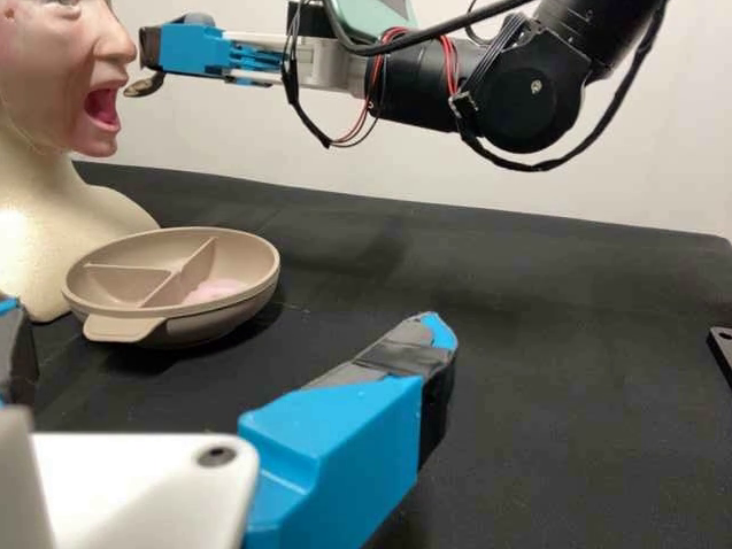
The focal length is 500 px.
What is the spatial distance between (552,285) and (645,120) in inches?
10.78

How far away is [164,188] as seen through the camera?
761 millimetres

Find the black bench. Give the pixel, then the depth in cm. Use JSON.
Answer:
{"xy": [549, 342], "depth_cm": 44.0}

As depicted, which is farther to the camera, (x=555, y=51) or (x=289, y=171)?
(x=289, y=171)

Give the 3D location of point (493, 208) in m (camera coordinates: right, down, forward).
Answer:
(0.183, -0.095, 0.724)

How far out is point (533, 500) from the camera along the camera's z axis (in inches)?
12.05

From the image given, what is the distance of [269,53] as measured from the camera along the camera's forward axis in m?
0.380

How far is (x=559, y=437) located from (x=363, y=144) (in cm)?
51.7

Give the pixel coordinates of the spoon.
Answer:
(144, 85)

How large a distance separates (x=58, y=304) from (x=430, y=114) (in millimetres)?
370

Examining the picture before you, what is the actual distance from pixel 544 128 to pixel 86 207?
1.455 ft

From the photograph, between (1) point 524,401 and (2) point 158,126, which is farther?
(2) point 158,126

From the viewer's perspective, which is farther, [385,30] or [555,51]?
[385,30]

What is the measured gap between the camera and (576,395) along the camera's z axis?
384 millimetres

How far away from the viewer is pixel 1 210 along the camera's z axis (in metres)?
0.451

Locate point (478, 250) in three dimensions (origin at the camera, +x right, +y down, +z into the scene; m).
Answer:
(0.134, -0.028, 0.597)

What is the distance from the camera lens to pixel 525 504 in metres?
0.304

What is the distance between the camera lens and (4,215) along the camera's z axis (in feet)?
1.483

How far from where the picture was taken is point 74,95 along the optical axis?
41.5 centimetres
